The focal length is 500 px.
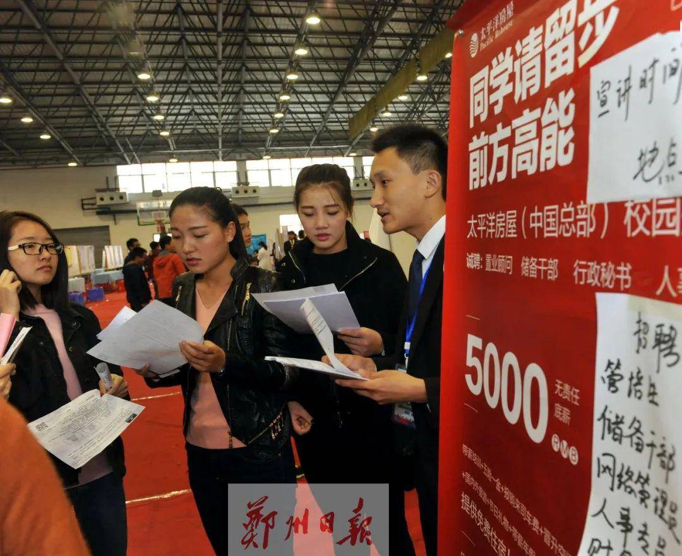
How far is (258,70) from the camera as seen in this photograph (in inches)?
516

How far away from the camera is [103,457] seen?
1.56m

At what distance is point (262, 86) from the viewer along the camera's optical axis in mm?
14406

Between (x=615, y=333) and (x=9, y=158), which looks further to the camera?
(x=9, y=158)

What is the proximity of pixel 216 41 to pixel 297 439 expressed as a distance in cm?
1177

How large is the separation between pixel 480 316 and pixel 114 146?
21.0m

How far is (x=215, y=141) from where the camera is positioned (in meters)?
19.5

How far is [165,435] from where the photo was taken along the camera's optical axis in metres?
3.60

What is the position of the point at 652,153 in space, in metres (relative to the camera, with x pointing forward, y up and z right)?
(0.47, 0.12, 0.29)

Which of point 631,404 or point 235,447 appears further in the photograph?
point 235,447

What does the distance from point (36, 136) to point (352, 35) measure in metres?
12.1

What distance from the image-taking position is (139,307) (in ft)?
24.1

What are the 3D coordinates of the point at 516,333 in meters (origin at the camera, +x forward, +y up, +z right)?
(0.73, -0.08, 0.25)

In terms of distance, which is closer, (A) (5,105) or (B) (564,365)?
(B) (564,365)

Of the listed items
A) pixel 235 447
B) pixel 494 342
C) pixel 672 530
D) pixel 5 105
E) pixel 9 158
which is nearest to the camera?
pixel 672 530

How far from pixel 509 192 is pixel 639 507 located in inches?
16.9

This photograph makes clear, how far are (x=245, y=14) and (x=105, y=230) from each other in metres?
12.9

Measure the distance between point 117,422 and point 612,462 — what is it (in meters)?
1.32

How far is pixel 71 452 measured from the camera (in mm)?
1331

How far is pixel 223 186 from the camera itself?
20.3 meters

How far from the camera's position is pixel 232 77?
1383cm

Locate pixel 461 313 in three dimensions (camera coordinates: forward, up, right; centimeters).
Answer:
(90, -6, 21)

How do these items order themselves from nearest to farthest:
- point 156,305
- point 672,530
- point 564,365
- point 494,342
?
point 672,530 < point 564,365 < point 494,342 < point 156,305
